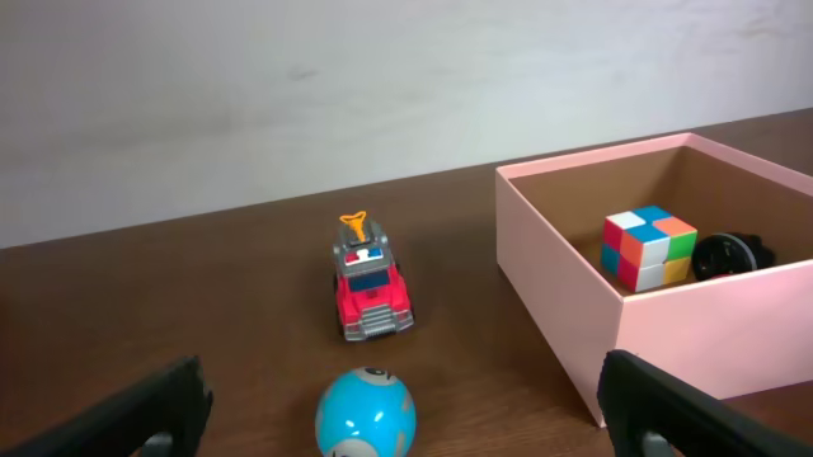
Trimming the image from the bottom edge upward, which of the truck or the blue ball stays visible longer? -> the truck
Viewed upside down, would the blue ball look lower in the photo than the colourful cube at [648, 248]? -> no
Hauling the truck over to the colourful cube at [648, 248], which side of the truck is the trailing side, left or right? -> left
For someone behind the camera facing the same way, is the colourful cube at [648, 248] on their left-hand side? -> no
If both were the same real size, which would look bigger in the photo: the blue ball or the colourful cube at [648, 248]? -> the blue ball
Moving at the same steady speed straight from the camera, which could the gripper reach first, the blue ball or the colourful cube at [648, 248]? -> the blue ball
